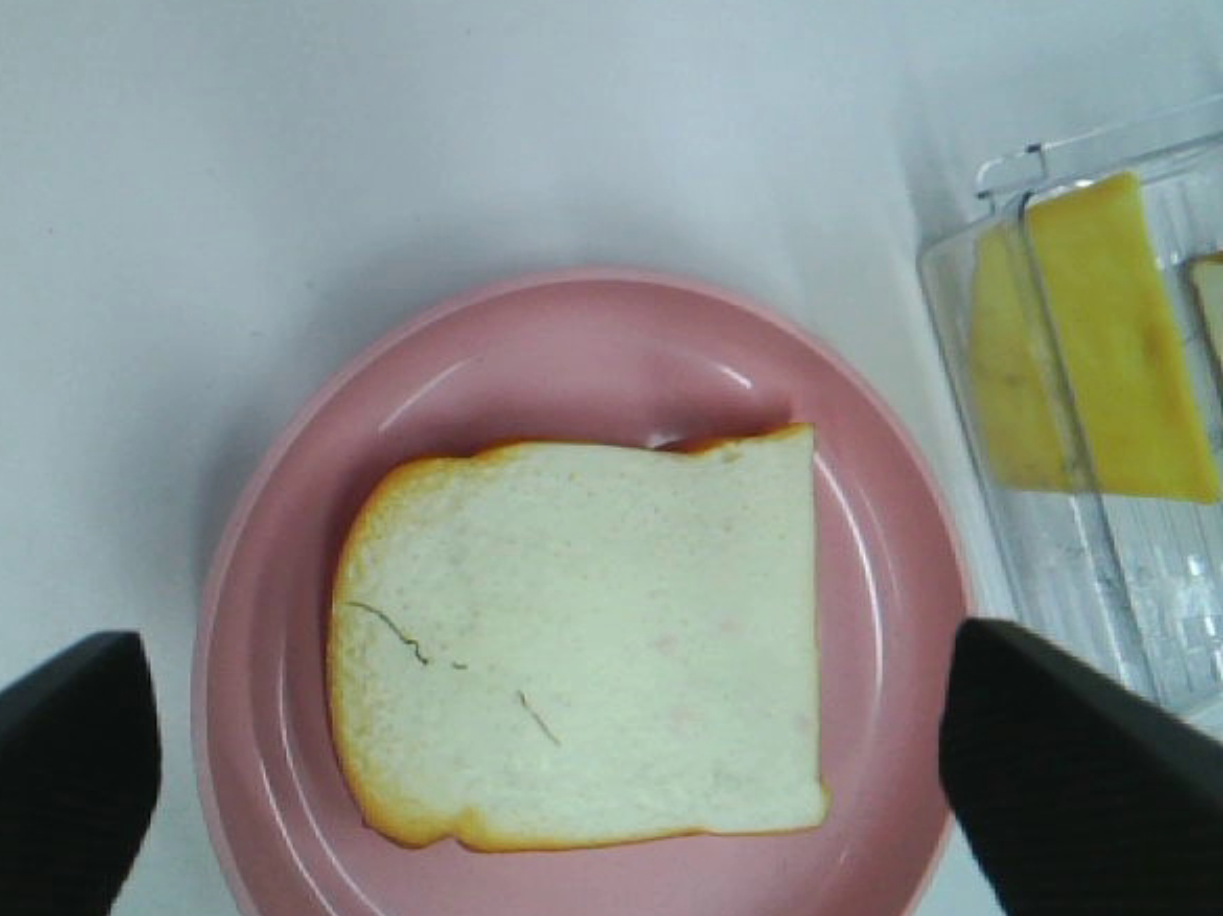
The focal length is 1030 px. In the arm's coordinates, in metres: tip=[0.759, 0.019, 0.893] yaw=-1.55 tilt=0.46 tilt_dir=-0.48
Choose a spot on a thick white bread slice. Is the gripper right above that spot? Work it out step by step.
Thick white bread slice: pixel (575, 651)
Where the gripper would land: (407, 571)
Offset right in the image ≈ 0.044 m
Offset up in the image ≈ -0.021 m
Image right, in the arm's axes = (cos(yaw), sin(yaw)) = (cos(-1.55), sin(-1.55)) = (0.021, -1.000)
Image up, in the arm's axes = (-sin(yaw), cos(yaw)) = (1.000, 0.021)
Move = offset right × image right + offset up × image up = 0.044 × (0.021, -1.000) + (-0.021) × (1.000, 0.021) = (-0.020, -0.044) m
Target = tip + move = (0.759, 0.019) + (-0.020, -0.044) = (0.739, -0.025) m
Distance to move = √((-0.020)² + (-0.044)²) = 0.048 m
Lined up (within 0.02 m)? 0.048 ≥ 0.02, so no
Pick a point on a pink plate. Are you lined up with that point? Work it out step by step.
Pink plate: pixel (588, 356)
Where the gripper would land: (407, 571)
Offset right in the image ≈ 0.050 m
Offset up in the image ≈ 0.057 m
Image right, in the arm's axes = (cos(yaw), sin(yaw)) = (cos(-1.55), sin(-1.55)) = (0.021, -1.000)
Image up, in the arm's axes = (-sin(yaw), cos(yaw)) = (1.000, 0.021)
Move = offset right × image right + offset up × image up = 0.050 × (0.021, -1.000) + 0.057 × (1.000, 0.021) = (0.058, -0.049) m
Target = tip + move = (0.759, 0.019) + (0.058, -0.049) = (0.817, -0.030) m
Distance to move = √(0.058² + (-0.049)²) = 0.076 m
Lined up (within 0.02 m)? 0.076 ≥ 0.02, so no
